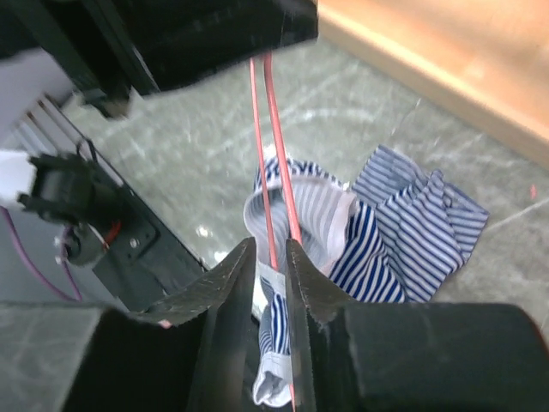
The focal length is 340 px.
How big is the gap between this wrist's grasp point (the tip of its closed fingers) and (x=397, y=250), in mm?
278

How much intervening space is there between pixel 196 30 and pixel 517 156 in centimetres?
42.9

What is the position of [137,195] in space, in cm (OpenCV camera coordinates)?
(-22.7, -1.4, 53.3)

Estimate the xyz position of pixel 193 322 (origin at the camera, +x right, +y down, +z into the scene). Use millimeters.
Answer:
(-13, 18, 50)

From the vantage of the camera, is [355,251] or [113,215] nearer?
[355,251]

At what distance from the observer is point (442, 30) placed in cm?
47.6

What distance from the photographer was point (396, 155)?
1.473 ft

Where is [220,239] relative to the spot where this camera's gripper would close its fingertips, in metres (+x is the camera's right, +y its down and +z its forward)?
(-0.081, 0.032, 0.332)

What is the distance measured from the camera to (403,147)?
1.485ft

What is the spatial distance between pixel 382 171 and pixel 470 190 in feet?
0.360

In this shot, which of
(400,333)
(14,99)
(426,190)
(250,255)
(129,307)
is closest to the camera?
(400,333)

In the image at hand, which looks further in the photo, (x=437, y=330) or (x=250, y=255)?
(x=250, y=255)

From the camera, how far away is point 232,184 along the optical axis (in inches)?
19.64

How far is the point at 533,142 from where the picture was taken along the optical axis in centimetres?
38.2

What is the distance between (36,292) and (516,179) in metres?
0.705

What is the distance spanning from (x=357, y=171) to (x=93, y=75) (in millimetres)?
374

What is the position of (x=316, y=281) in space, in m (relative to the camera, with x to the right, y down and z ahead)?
(0.010, 0.022, 0.094)

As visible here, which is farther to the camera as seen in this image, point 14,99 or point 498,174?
point 14,99

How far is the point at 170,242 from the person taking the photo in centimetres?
49.5

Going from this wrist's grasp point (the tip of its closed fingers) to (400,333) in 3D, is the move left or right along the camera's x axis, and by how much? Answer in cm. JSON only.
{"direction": "right", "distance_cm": 1.7}

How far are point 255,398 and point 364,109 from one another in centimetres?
38.5

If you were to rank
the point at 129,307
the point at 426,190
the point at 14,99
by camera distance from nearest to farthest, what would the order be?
1. the point at 426,190
2. the point at 129,307
3. the point at 14,99

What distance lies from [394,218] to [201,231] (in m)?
0.268

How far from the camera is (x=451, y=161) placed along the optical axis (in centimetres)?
43.3

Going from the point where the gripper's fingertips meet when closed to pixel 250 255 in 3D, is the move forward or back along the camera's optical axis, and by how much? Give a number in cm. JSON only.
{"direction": "back", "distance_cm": 2.7}

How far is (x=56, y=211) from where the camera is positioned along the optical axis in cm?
40.7

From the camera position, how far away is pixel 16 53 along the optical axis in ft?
0.459
